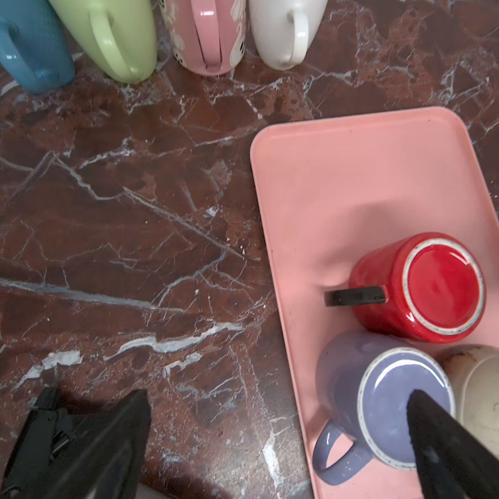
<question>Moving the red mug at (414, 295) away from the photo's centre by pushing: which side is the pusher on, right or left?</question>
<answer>left</answer>
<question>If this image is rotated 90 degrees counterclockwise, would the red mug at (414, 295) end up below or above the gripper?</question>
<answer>above</answer>
